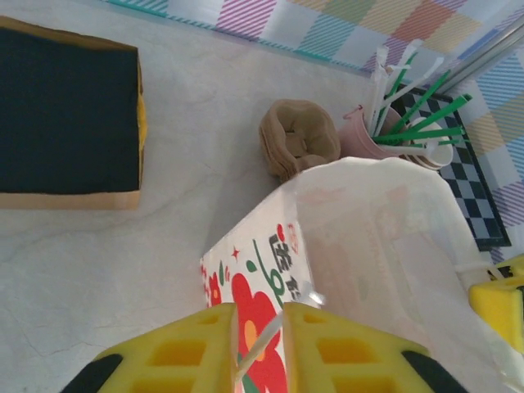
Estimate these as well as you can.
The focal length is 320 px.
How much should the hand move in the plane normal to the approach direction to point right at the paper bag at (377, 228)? right 10.1cm and down 7.0cm
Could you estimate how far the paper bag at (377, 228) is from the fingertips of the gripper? 20.4cm
